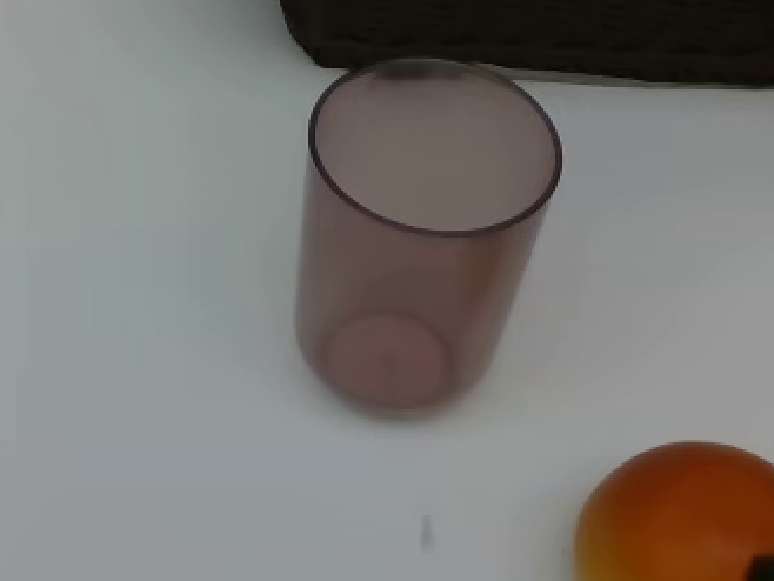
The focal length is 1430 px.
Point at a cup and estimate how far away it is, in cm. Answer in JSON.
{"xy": [431, 179], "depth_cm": 44.0}
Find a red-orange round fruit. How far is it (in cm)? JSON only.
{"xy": [674, 528], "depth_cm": 38.8}
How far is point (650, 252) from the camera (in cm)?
50.9
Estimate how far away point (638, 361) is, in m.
0.478
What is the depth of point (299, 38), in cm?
55.6
